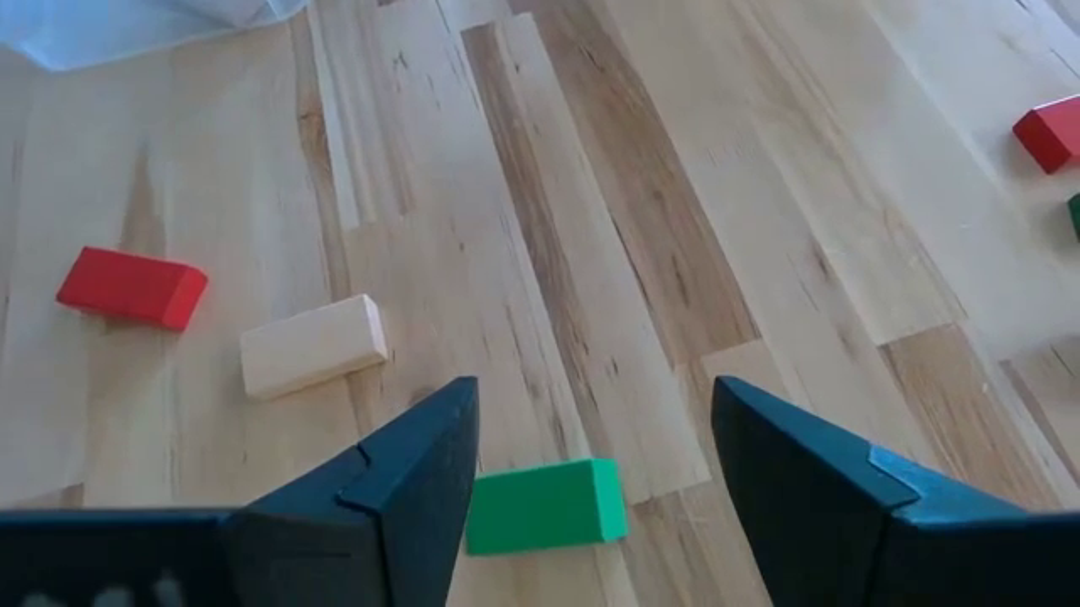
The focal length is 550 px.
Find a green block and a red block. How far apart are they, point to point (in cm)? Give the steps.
Green block: pixel (549, 506), depth: about 20.9 cm
Red block: pixel (122, 285), depth: about 26.2 cm
Difference across the image: about 22.4 cm
Depth difference = 26.2 - 20.9 = 5.3 cm
Straight-line distance = sqrt(difference across the image^2 + depth difference^2) = sqrt(22.4^2 + 5.3^2) = 23.0 cm
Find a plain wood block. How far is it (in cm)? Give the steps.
Pixel: (321, 344)
Opposite edges: (243, 370), (381, 324)
Span in the image = sqrt((381 - 243)^2 + (370 - 324)^2) = 145 px
Physical span: about 6.3 cm
Depth = focal length * physical span / span in the image = 550 * 6.3 / 145 = 23.9 cm
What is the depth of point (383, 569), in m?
0.061
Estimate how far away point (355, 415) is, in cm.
24.5
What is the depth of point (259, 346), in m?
0.246
